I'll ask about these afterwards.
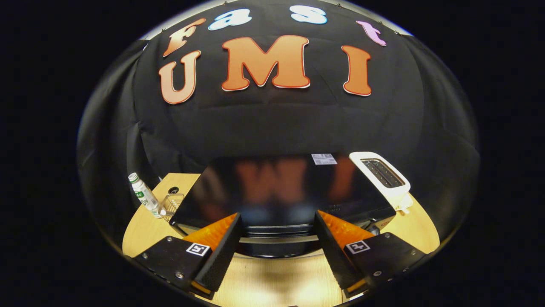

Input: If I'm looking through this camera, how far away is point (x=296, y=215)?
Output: 14.8 centimeters
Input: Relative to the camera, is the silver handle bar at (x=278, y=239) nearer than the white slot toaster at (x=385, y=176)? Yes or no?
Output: yes
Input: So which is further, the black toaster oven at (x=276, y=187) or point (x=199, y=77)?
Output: point (x=199, y=77)
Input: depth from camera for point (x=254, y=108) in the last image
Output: 49.4 centimeters
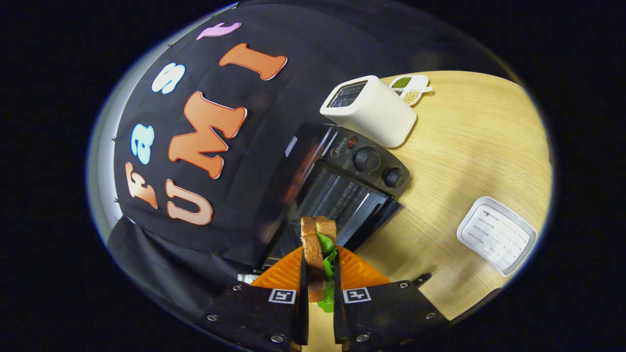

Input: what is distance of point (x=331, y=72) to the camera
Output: 49.4 centimeters
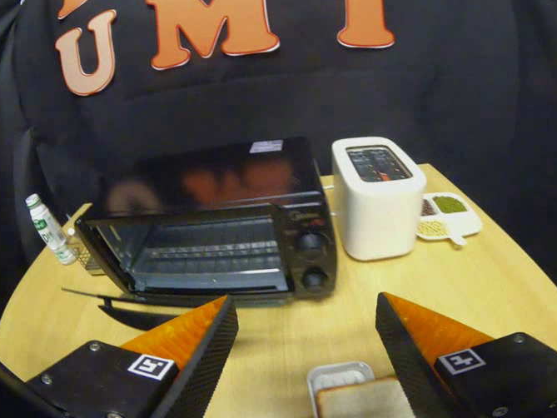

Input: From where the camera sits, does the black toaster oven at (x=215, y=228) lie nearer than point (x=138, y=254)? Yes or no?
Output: no
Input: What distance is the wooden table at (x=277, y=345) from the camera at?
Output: 30.3 centimeters
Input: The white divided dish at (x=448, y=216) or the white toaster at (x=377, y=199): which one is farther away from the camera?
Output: the white divided dish
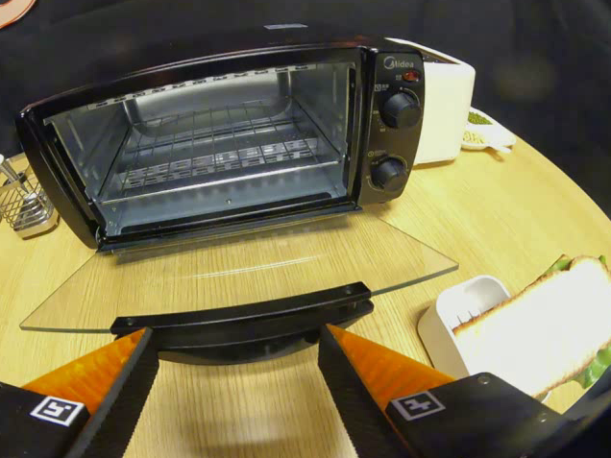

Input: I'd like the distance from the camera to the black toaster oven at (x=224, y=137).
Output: 36.6 centimeters
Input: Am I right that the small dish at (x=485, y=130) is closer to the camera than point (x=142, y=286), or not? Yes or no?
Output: no
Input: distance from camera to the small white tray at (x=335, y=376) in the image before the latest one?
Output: 23.7 centimeters
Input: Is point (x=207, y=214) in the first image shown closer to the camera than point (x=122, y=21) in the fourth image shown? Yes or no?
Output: yes
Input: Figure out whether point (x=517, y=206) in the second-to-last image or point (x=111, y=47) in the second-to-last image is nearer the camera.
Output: point (x=111, y=47) in the second-to-last image
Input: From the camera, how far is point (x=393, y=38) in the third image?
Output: 50.5 centimeters
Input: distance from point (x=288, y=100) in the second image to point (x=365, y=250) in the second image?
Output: 59.4 centimeters
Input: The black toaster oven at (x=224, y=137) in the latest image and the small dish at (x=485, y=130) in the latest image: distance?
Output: 44.6 centimeters
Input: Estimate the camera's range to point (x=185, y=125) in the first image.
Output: 54.3 centimeters
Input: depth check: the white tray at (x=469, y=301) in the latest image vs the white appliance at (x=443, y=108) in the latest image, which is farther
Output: the white appliance
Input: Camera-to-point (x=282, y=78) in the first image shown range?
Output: 42.7 centimeters
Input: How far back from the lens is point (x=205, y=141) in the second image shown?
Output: 49.5 centimeters
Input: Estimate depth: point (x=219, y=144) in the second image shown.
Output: 52.1 centimeters
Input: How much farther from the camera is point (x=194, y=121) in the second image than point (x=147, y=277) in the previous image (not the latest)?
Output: 6.7 centimeters
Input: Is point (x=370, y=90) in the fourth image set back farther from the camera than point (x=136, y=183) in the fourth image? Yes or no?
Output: no
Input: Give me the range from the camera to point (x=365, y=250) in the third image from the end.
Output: 28.6 centimeters
